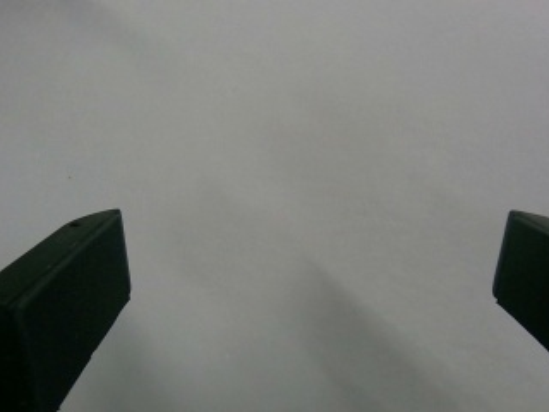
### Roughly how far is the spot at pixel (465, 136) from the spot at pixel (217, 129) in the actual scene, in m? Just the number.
0.125

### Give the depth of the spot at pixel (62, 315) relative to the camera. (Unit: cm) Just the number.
6.5

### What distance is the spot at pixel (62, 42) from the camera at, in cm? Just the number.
23.1

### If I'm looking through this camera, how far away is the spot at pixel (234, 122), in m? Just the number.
0.195

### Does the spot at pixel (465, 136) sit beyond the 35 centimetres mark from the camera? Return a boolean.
False

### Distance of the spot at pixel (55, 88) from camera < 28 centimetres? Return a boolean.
True

